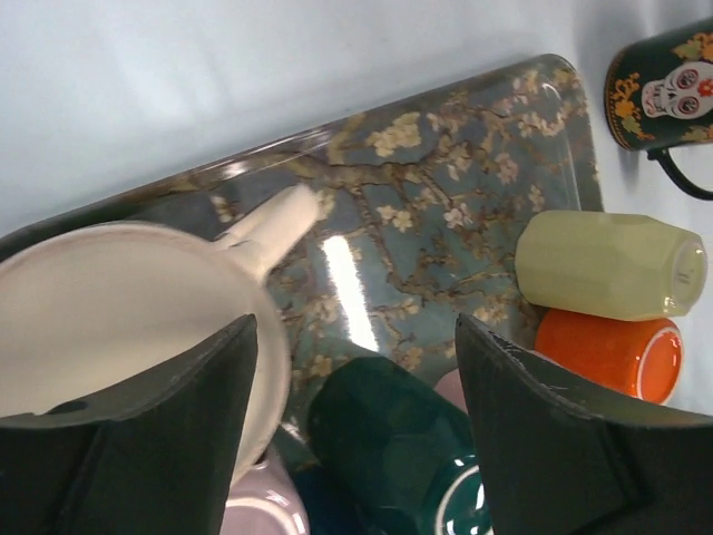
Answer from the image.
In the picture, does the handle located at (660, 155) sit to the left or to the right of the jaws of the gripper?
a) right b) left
a) right
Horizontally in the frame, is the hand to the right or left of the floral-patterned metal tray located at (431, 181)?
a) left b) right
a) left
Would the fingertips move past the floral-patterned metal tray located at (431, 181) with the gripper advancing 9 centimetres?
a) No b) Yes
a) No
